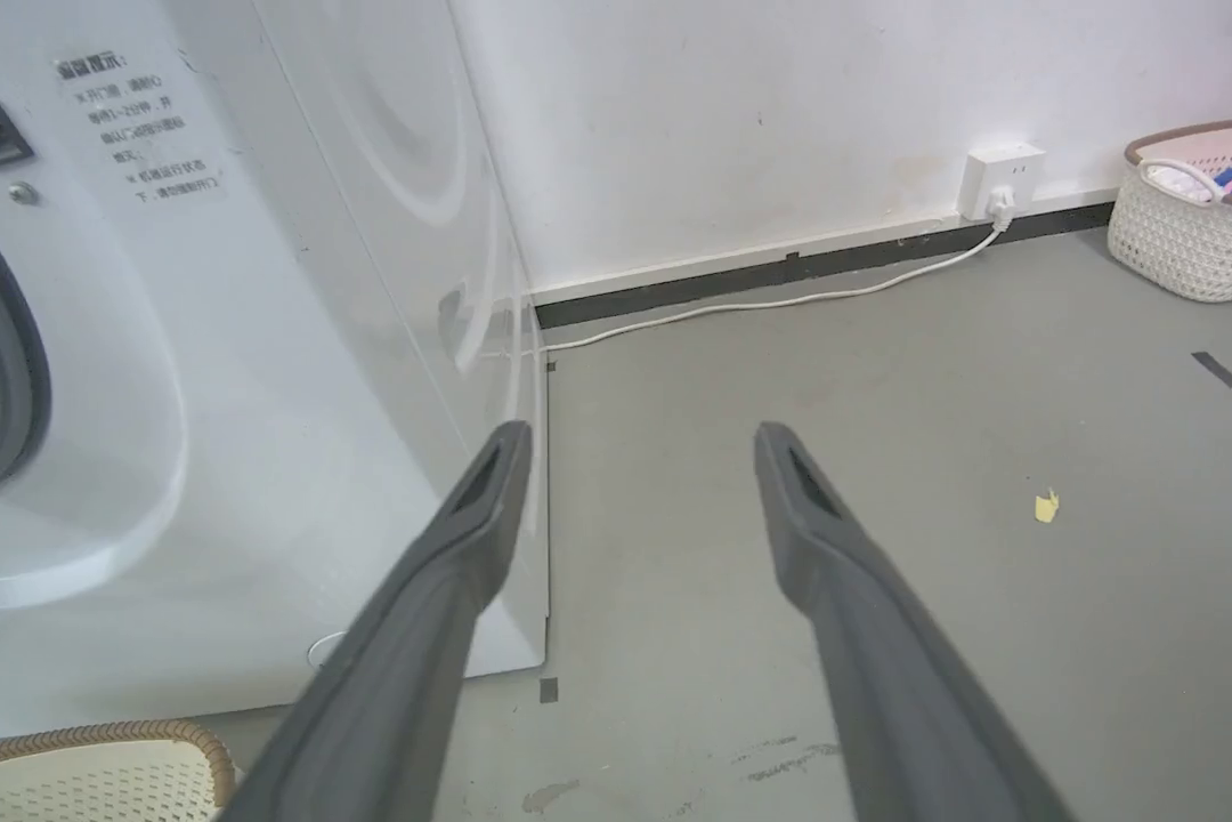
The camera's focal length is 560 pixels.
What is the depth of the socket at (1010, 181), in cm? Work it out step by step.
Actual size: about 10.4 cm
Edges: (963, 181), (1038, 181)
Apparent size = 1038 - 963 = 75 px
Distance = focal length * actual size / apparent size = 560 * 10.4 / 75 = 77.7 cm
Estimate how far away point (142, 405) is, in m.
0.271
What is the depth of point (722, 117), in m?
0.695
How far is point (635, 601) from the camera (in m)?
0.541
